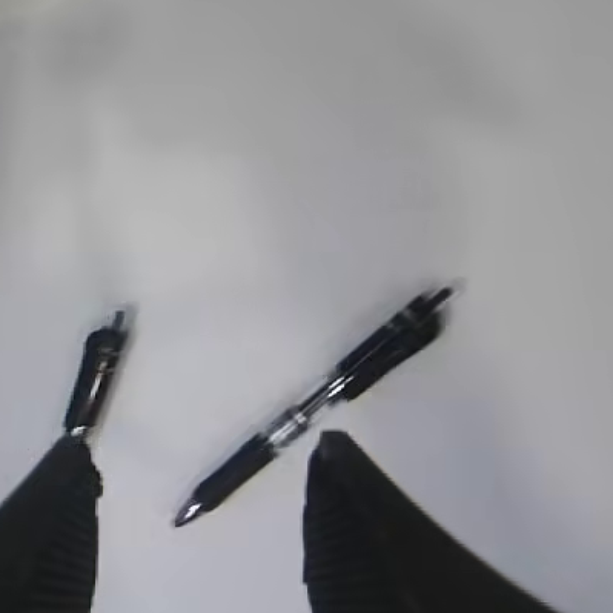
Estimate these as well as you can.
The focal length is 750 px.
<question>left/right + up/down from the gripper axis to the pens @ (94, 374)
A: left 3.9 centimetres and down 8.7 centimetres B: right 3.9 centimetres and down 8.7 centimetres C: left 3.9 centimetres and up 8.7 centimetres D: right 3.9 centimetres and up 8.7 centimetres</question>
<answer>A</answer>
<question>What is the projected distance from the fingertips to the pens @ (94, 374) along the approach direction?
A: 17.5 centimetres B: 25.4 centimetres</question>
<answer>A</answer>
